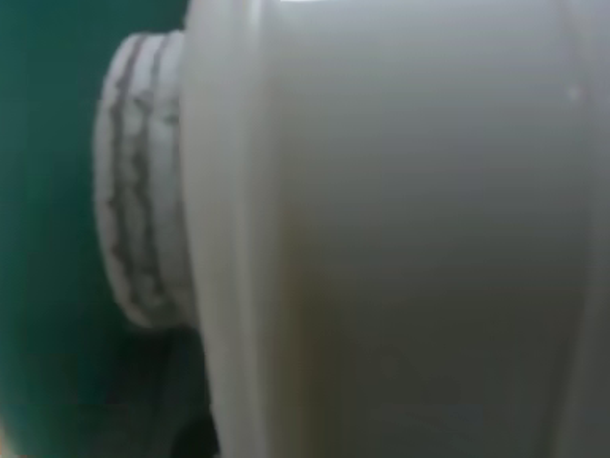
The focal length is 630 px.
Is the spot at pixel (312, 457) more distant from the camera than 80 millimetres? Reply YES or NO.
NO.

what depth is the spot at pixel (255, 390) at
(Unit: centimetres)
5.3 centimetres.

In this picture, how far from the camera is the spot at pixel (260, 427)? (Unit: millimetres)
55 millimetres.

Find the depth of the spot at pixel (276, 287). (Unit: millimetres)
50 millimetres.

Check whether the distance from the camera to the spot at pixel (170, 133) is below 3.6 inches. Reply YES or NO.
YES.

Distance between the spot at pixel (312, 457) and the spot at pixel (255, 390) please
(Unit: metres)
0.008 metres.

